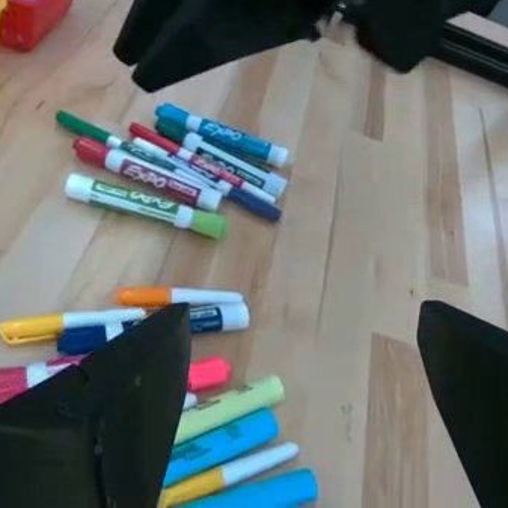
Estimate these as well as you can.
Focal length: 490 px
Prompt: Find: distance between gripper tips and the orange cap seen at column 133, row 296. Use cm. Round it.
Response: About 23 centimeters

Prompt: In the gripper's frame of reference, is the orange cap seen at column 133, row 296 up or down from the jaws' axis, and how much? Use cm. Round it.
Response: Down by 9 centimeters

